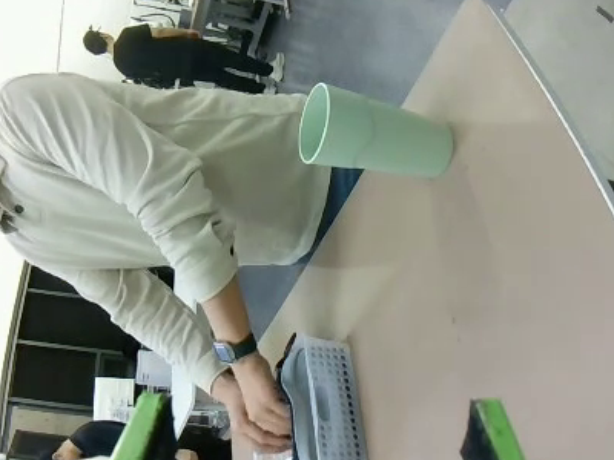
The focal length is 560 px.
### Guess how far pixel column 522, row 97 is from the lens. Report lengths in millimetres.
502

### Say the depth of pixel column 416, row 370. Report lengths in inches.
24.3

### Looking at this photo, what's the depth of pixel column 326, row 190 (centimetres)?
103.1

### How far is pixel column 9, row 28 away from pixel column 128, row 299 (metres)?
4.996

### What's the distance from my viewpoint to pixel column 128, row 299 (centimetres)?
100.9

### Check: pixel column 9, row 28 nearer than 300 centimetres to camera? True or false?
false

